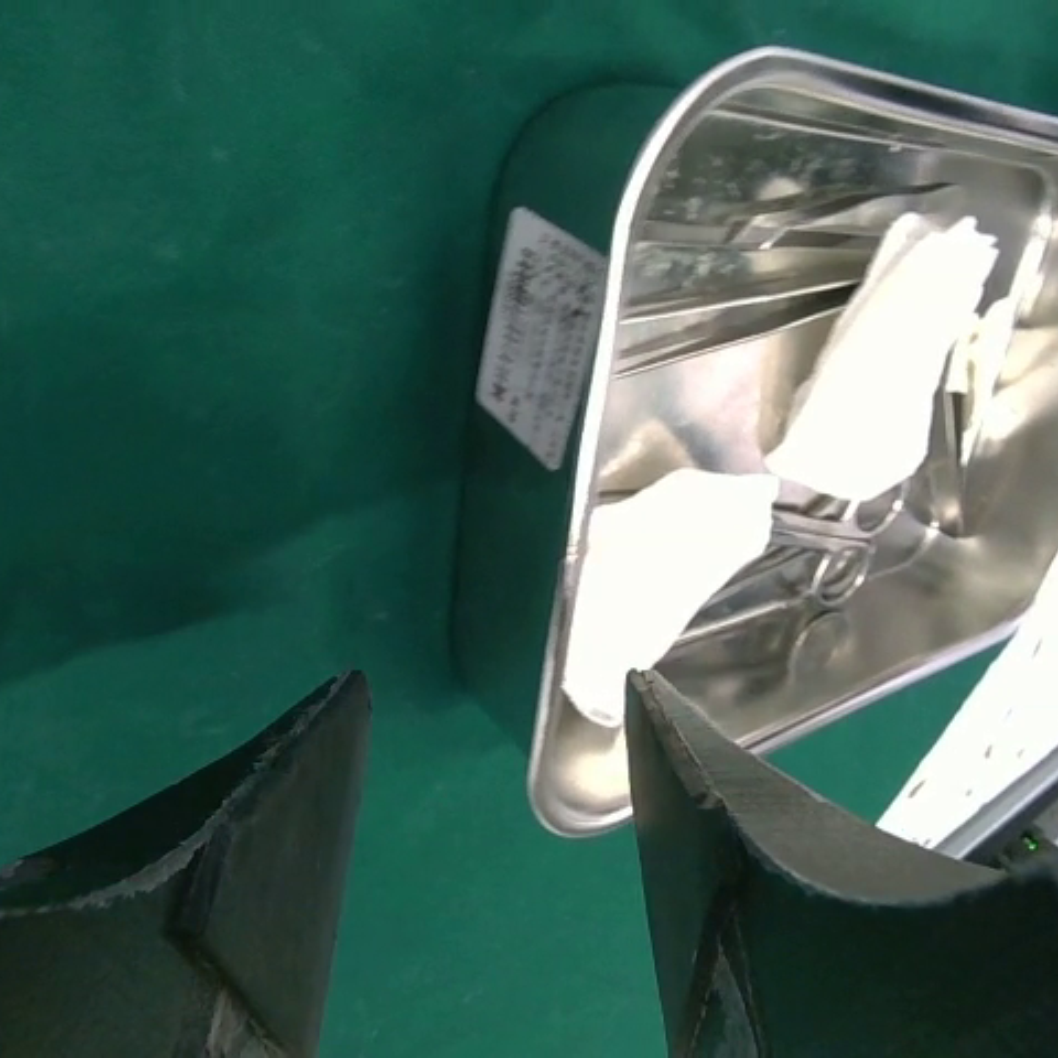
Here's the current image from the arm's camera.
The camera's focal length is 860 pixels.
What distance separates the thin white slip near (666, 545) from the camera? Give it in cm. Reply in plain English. The thin white slip near (666, 545) appears at a camera distance of 21.6 centimeters.
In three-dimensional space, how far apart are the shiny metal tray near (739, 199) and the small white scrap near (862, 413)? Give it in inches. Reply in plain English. The shiny metal tray near (739, 199) and the small white scrap near (862, 413) sit about 2.7 inches from each other.
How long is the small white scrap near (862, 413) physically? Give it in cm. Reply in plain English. The physical length of the small white scrap near (862, 413) comes to roughly 7.9 centimeters.
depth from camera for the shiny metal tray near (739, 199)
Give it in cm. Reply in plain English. The shiny metal tray near (739, 199) sits 19.7 centimeters from the camera.
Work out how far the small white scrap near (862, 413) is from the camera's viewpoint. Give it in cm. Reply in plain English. The small white scrap near (862, 413) has a depth from the camera of 23.0 centimeters.
